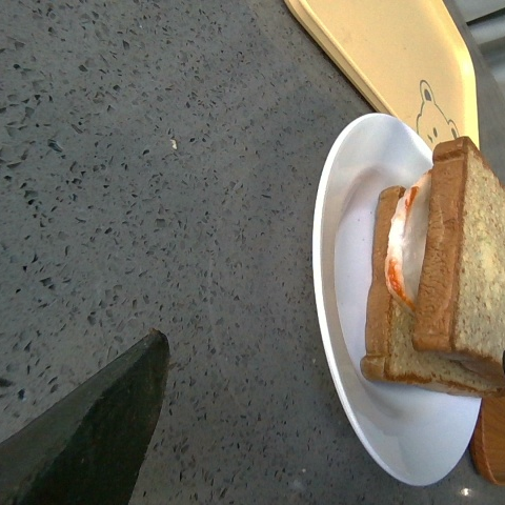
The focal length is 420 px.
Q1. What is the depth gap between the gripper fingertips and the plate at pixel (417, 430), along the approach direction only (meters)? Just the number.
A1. 0.07

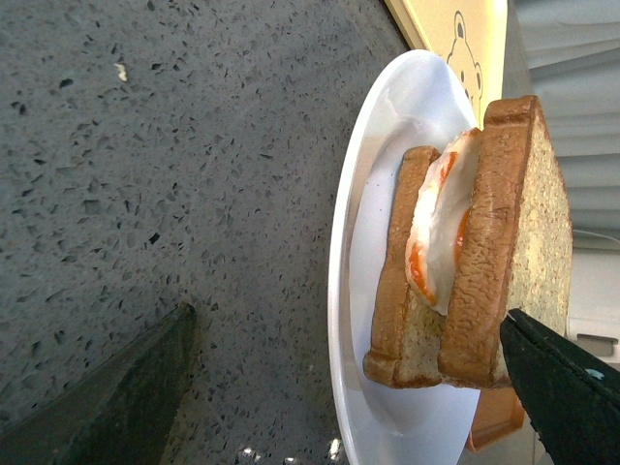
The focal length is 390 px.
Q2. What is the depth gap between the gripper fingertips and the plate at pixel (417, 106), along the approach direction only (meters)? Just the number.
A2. 0.10

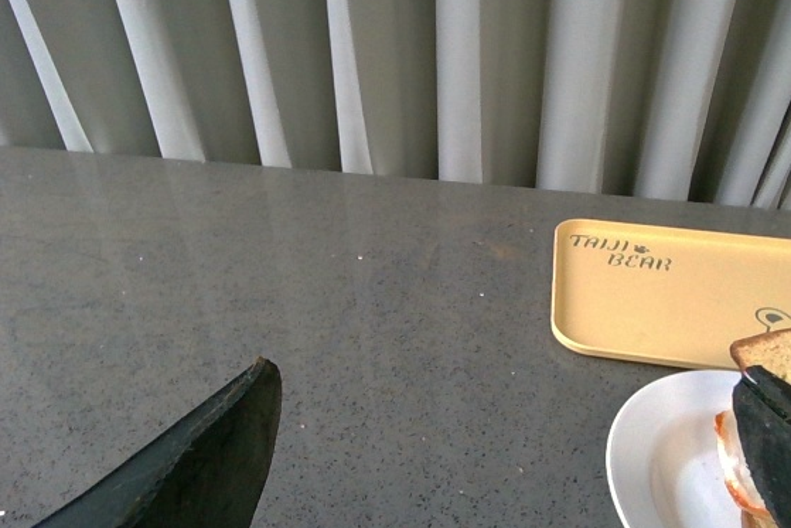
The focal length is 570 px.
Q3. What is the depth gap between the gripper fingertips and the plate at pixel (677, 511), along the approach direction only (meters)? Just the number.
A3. 0.14

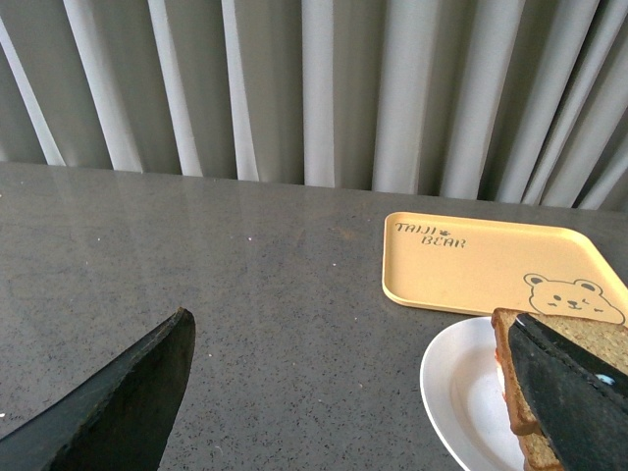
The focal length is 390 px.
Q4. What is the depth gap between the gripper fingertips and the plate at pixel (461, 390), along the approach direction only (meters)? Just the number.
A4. 0.17

